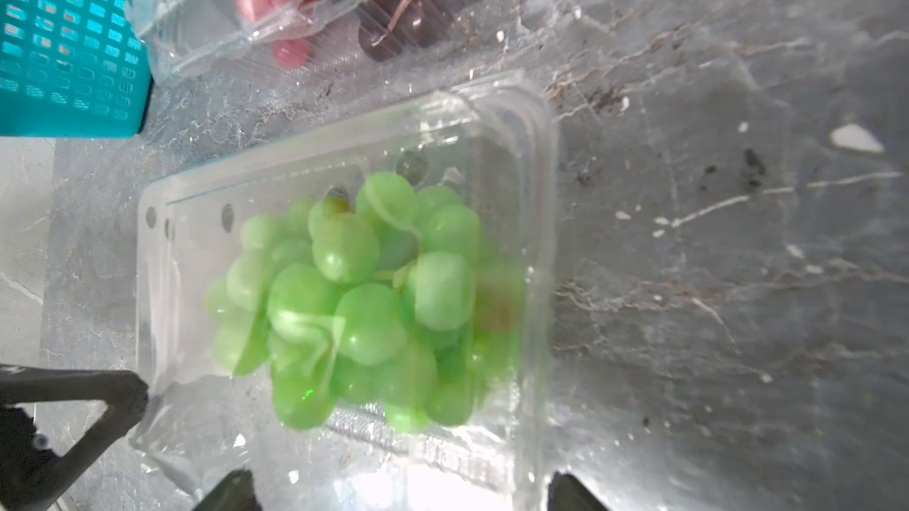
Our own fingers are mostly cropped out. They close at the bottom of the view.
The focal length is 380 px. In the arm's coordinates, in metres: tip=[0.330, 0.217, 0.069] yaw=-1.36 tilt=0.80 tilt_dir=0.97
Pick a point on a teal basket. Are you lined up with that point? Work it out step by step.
Teal basket: at (40, 53)
Going straight down, the gripper lands at: (498, 430)
Gap right in the image ~ -0.283 m
Gap up in the image ~ 0.198 m
Image right, in the arm's axes = (cos(yaw), sin(yaw)) = (cos(-1.36), sin(-1.36)) = (0.209, -0.978)
Image up, in the arm's axes = (-sin(yaw), cos(yaw)) = (0.978, 0.209)
Move = gap right * image right + gap up * image up = -0.283 * (0.209, -0.978) + 0.198 * (0.978, 0.209) = (0.134, 0.318) m
New position = tip + move = (0.330, 0.217) + (0.134, 0.318) = (0.464, 0.535) m
Length of the move = sqrt(0.134**2 + 0.318**2) = 0.345 m
Lined up (within 0.02 m)? 0.345 >= 0.02, so no
